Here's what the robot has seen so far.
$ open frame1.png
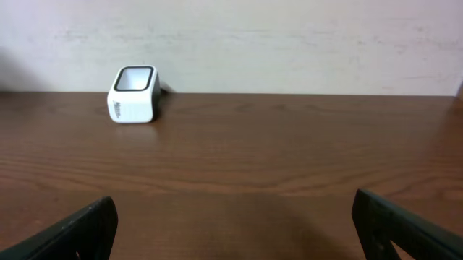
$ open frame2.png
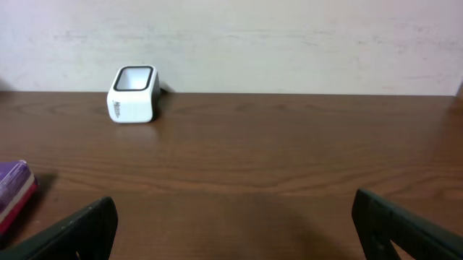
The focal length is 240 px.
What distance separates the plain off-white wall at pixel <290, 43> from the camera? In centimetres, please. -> I'd estimate 54.7 cm.
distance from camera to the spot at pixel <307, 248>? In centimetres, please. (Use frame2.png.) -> The camera is 24.9 cm from the spot at pixel <307, 248>.
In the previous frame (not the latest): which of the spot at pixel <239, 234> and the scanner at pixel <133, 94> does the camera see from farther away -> The scanner at pixel <133, 94> is more distant.
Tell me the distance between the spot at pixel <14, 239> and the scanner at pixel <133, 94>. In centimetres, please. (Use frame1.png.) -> About 27.8 cm, straight-line.
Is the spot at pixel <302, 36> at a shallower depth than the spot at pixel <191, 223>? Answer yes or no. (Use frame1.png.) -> No.
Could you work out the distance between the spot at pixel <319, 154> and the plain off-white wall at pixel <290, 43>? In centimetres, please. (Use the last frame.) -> About 28.9 cm.
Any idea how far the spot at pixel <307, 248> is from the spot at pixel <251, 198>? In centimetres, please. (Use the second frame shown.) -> About 8.9 cm.
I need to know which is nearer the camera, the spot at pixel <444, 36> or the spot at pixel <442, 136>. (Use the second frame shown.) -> It looks like the spot at pixel <442, 136> is nearer.
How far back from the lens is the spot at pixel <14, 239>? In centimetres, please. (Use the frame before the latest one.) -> 26.0 cm, roughly.
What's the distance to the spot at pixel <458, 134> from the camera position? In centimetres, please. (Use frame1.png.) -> The spot at pixel <458, 134> sits about 44.4 cm away.
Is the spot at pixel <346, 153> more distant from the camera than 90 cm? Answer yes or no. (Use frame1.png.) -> No.
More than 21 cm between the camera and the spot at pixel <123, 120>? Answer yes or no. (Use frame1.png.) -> Yes.
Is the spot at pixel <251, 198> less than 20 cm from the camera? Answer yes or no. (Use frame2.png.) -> No.
